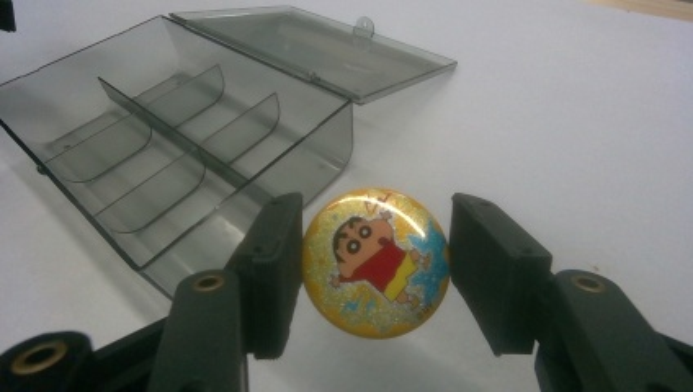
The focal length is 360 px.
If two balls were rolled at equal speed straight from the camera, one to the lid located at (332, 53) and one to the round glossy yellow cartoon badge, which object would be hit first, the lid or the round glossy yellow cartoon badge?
the round glossy yellow cartoon badge

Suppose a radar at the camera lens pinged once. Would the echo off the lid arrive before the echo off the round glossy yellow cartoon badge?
no

